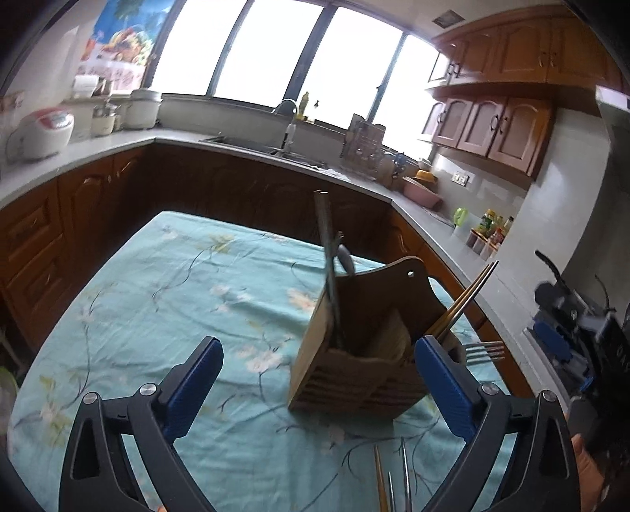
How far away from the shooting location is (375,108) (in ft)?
5.30

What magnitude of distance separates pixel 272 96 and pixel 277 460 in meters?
2.07

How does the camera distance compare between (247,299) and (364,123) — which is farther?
(364,123)

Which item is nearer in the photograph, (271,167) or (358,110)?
(271,167)

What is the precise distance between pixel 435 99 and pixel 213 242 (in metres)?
1.97

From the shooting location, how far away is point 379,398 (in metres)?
0.23

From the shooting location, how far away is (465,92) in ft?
3.30

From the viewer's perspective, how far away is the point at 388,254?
1220mm

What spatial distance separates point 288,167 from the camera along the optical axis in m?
1.17

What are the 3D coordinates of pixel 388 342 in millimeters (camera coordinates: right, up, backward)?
(65, -69, -214)

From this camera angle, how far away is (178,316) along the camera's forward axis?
0.917 ft

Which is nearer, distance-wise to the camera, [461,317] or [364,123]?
[461,317]

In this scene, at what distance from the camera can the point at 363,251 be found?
58.18 inches

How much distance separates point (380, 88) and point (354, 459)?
85.78 inches

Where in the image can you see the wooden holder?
[354,355]

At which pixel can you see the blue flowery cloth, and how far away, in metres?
(165,299), 0.291 metres

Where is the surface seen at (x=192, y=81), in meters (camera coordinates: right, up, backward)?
(-1.033, 1.539, -1.334)

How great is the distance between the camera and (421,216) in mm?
1199

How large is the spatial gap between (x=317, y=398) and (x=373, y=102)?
2.07m
